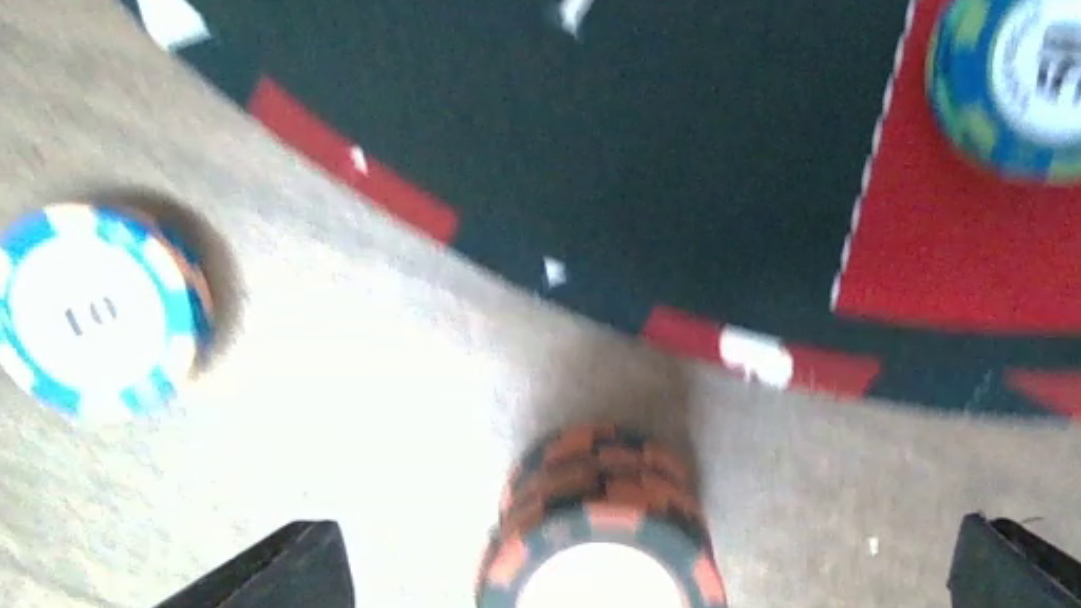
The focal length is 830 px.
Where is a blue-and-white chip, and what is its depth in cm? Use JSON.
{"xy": [96, 305], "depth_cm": 15.3}
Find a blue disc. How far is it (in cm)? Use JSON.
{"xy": [1056, 45], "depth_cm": 14.2}
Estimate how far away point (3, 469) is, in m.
0.17
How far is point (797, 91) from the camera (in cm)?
15.3
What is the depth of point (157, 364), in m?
0.15
